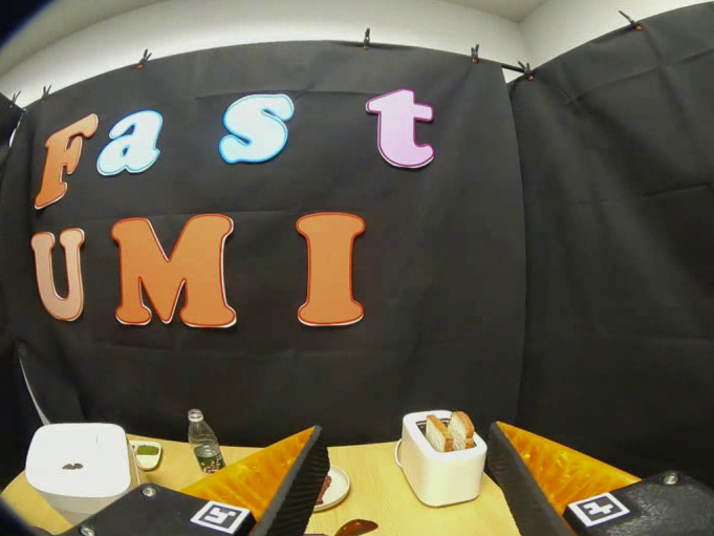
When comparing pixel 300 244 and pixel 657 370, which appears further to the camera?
pixel 300 244

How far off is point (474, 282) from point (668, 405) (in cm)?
64.3

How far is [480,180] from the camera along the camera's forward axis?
89.5 cm

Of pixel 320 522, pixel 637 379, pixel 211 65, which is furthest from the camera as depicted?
pixel 211 65

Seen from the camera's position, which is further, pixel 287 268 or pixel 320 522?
pixel 287 268

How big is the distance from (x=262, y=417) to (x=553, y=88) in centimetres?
142.7

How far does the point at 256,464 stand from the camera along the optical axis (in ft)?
0.34

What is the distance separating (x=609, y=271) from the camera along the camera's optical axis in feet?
2.12

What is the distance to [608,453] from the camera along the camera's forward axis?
538mm

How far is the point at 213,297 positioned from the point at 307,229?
313 mm

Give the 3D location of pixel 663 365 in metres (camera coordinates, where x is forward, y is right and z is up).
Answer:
(0.471, 0.656, -0.238)

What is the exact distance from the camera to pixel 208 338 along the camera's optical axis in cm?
80.6

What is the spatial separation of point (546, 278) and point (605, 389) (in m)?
0.39

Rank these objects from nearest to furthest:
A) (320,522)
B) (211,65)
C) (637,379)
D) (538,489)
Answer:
1. (538,489)
2. (320,522)
3. (637,379)
4. (211,65)

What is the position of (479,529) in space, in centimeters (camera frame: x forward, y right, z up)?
(39.1, 19.6, -52.6)

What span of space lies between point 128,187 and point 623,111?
135.0 cm

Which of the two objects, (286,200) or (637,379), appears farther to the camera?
(286,200)

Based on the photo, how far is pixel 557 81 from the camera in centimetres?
77.3

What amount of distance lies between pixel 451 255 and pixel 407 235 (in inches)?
5.37

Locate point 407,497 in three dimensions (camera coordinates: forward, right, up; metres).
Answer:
(0.531, 0.084, -0.532)

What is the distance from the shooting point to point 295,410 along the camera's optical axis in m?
0.83

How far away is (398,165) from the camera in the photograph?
868mm

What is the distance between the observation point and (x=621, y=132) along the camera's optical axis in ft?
1.94
